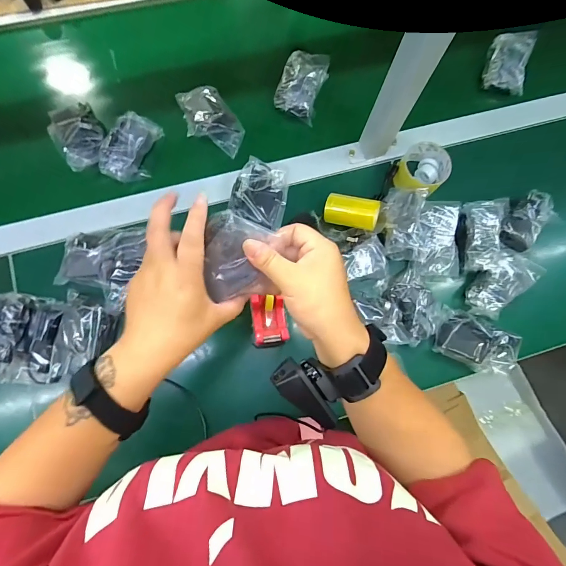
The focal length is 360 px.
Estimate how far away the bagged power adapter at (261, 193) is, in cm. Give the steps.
Endpoints: (235, 181), (286, 205)
Actual size ≈ 9.7 cm
Size in pixels = √((286 - 235)² + (205 - 181)²) = 56 px
Depth = focal length × actual size / size in pixels = 360 × 9.7 / 56 = 62.4 cm
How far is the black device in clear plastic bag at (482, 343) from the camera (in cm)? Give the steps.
Endpoints: (437, 328), (517, 360)
Actual size ≈ 14.0 cm
Size in pixels = √((517 - 437)² + (360 - 328)²) = 86 px
Depth = focal length × actual size / size in pixels = 360 × 14.0 / 86 = 58.6 cm
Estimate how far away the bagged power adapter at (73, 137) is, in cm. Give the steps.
Endpoints: (63, 108), (96, 165)
Actual size ≈ 11.7 cm
Size in pixels = √((96 - 63)² + (165 - 108)²) = 66 px
Depth = focal length × actual size / size in pixels = 360 × 11.7 / 66 = 63.8 cm
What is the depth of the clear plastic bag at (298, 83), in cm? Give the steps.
Endpoints: (326, 54), (302, 121)
Actual size ≈ 13.5 cm
Size in pixels = √((326 - 302)² + (121 - 54)²) = 71 px
Depth = focal length × actual size / size in pixels = 360 × 13.5 / 71 = 68.5 cm
